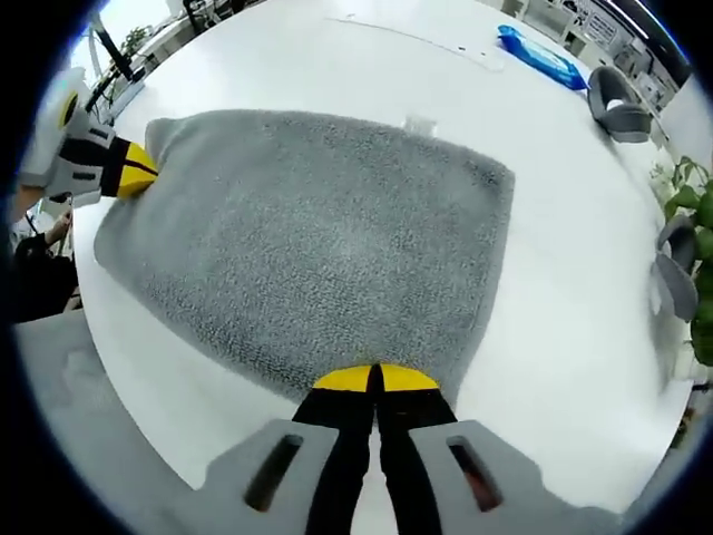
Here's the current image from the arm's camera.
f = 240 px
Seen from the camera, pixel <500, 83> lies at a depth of 18.5 cm.
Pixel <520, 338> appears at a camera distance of 12.5 cm.
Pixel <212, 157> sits 14.8 cm from the camera.
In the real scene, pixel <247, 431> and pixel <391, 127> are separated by 23.3 cm, point to point.
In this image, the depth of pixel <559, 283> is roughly 13.3 cm.
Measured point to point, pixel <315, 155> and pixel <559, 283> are 19.8 cm apart.
